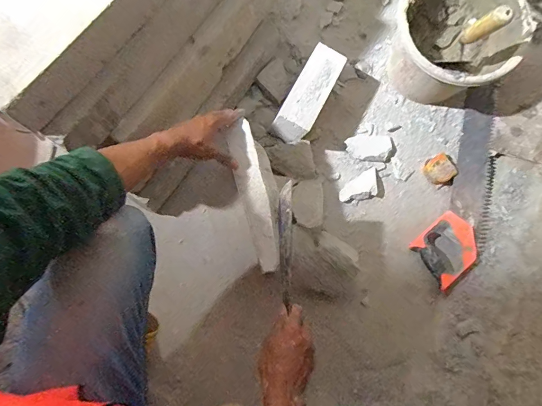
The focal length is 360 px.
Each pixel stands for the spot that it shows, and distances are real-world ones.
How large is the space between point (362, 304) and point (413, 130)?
440mm

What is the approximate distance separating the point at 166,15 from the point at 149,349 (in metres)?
0.661

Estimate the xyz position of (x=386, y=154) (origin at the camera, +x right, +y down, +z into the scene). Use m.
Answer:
(0.275, -0.117, 0.871)

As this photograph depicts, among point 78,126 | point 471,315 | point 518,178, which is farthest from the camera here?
point 518,178

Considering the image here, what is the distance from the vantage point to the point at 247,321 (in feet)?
2.588

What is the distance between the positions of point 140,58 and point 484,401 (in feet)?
2.764

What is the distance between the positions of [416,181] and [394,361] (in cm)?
40.4

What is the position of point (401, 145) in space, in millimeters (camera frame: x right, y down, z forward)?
(315, -140, 885)

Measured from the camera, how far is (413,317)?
2.587ft

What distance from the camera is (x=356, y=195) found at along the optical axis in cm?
84.6

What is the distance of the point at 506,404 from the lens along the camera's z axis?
0.608 meters

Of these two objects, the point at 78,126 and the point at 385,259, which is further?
the point at 385,259

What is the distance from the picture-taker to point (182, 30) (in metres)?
0.621

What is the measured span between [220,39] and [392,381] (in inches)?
30.23

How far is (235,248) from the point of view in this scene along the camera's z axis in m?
0.819

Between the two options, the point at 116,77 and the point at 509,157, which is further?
the point at 509,157

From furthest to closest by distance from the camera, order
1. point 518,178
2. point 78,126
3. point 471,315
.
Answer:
1. point 518,178
2. point 471,315
3. point 78,126

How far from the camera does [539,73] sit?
0.889m

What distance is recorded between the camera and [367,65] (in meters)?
0.928

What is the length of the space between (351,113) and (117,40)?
570 mm

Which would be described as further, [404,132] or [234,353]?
[404,132]

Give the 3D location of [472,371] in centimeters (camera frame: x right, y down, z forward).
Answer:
(38.6, 32.4, 71.0)

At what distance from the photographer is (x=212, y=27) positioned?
0.645 meters
